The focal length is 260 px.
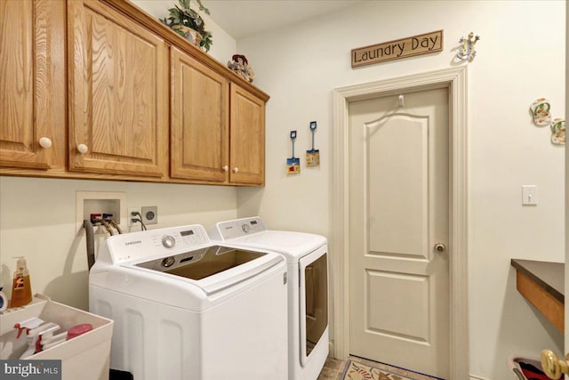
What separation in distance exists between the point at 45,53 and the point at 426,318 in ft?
8.15

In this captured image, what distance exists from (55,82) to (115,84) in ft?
0.74

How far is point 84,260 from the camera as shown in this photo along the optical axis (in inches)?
51.0

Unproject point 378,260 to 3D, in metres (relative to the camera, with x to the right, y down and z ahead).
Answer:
(0.71, 0.53, 1.98)

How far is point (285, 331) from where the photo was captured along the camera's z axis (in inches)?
52.4

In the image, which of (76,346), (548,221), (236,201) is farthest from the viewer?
(236,201)

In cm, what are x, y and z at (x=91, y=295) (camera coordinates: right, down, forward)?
(-82, 45, 110)

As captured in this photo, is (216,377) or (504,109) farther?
(504,109)

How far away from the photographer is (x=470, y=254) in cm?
169

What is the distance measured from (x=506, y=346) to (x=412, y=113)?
63.3 inches

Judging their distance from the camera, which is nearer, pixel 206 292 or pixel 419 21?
pixel 206 292

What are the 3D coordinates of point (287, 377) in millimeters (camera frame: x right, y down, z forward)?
(17, 998, 1389)

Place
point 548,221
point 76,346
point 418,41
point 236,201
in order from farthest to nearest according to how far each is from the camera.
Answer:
point 236,201, point 418,41, point 548,221, point 76,346

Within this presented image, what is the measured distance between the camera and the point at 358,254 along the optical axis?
2.05 m

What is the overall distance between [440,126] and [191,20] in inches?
70.3

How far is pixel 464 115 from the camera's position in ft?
5.48

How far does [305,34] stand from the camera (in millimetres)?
2145

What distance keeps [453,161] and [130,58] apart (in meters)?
1.92

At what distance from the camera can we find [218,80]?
67.7 inches

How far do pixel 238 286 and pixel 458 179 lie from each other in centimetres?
153

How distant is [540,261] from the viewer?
154cm

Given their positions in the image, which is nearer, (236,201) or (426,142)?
(426,142)

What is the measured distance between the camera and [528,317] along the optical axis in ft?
5.15
